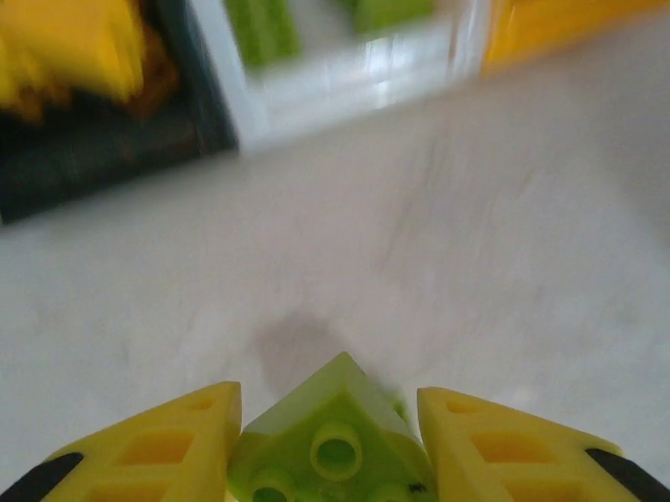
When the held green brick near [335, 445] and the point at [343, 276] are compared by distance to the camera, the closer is the held green brick near [335, 445].
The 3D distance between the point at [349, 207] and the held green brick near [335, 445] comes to 155 mm.
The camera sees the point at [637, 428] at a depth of 227 mm.
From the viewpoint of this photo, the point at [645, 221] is 235 mm away.
